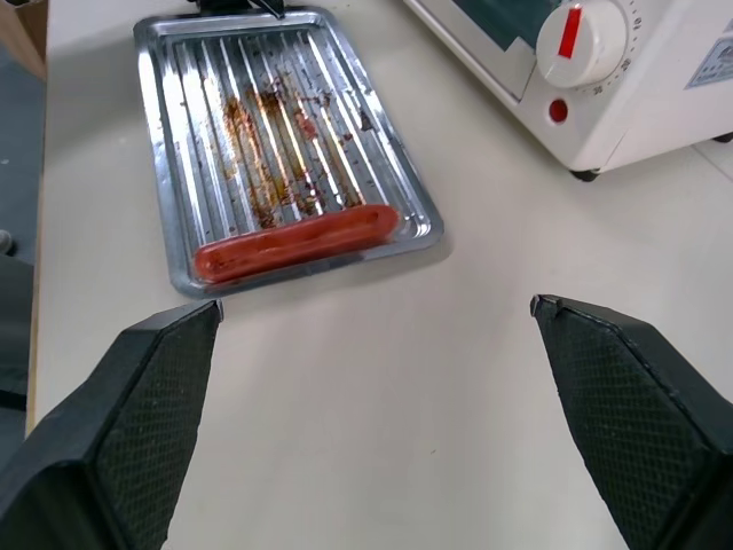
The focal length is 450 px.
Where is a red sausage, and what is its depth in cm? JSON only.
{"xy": [360, 228], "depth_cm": 22.9}
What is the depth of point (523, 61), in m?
0.268
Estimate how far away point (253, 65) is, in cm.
31.3
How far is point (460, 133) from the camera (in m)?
0.309
